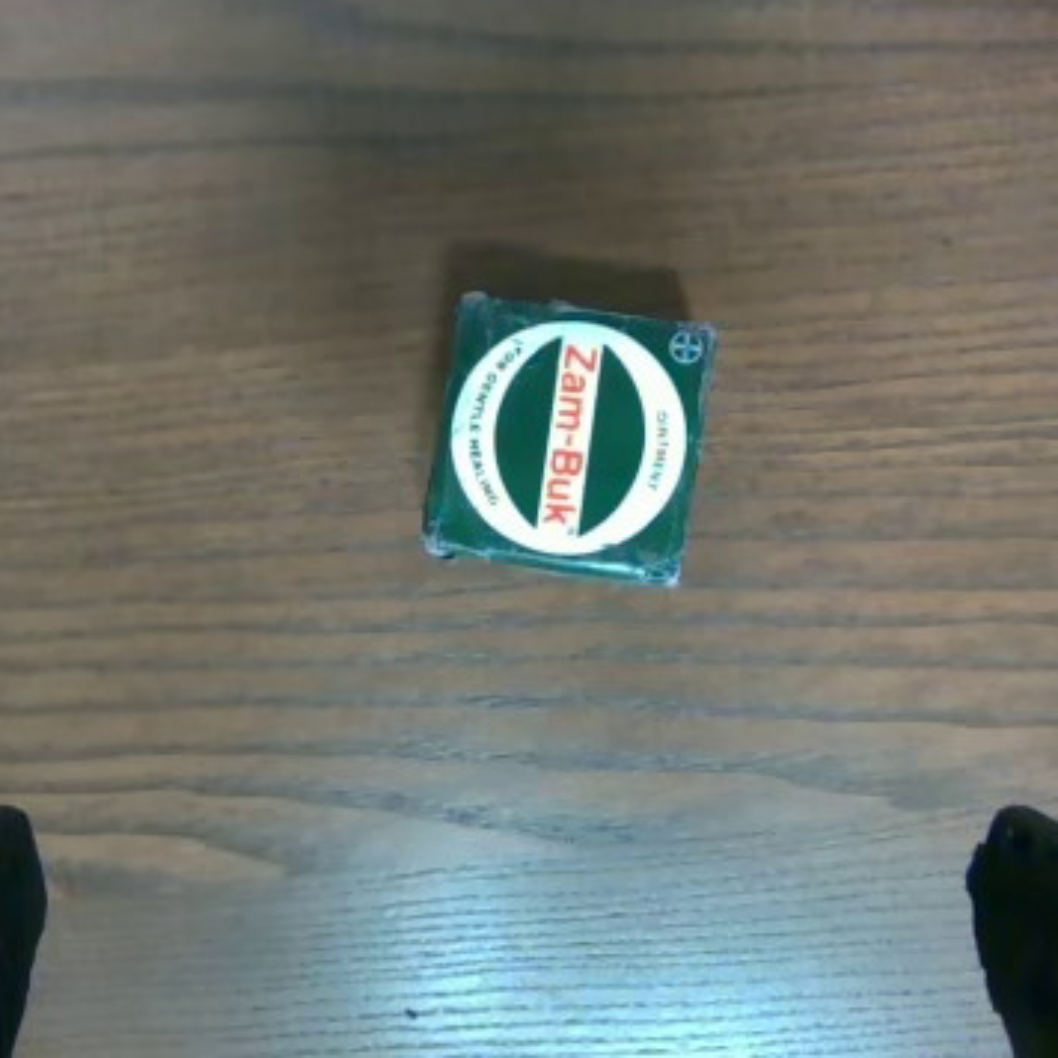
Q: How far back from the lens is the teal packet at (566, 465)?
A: 23.0 cm.
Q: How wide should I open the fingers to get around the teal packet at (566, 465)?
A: 6.1 cm.
